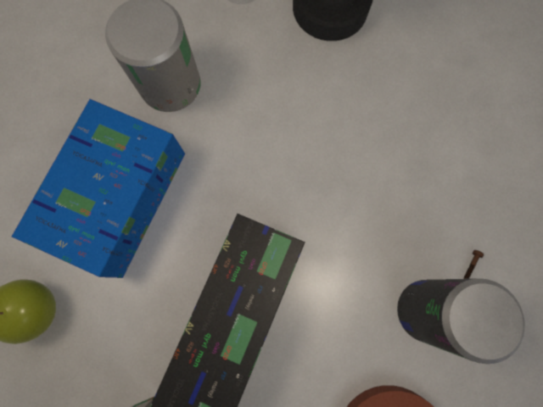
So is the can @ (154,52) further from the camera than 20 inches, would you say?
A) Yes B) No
B) No
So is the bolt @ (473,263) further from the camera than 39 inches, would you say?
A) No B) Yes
A) No
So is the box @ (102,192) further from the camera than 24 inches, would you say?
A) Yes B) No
B) No
